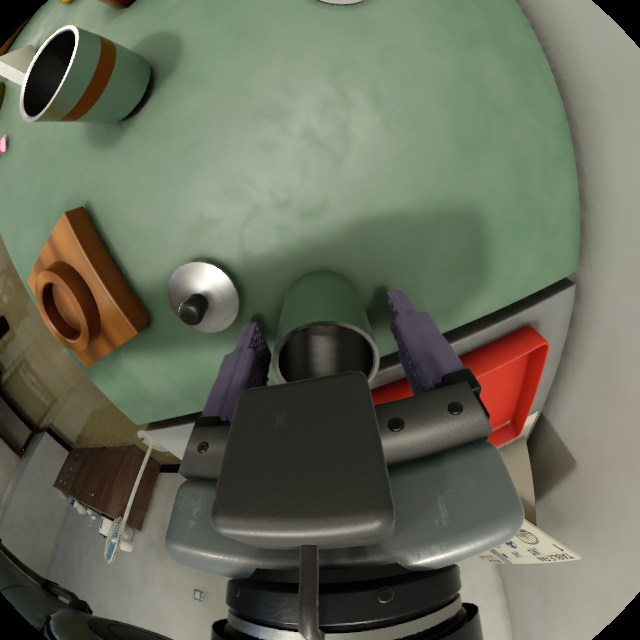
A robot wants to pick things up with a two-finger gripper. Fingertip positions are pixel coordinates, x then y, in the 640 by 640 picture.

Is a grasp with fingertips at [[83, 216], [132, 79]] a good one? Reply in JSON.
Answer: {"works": false, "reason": "misses"}

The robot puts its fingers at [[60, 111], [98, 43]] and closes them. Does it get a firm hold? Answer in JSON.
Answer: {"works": false, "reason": "too_narrow"}

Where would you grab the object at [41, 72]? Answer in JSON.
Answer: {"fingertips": [[57, 137], [114, 22]]}

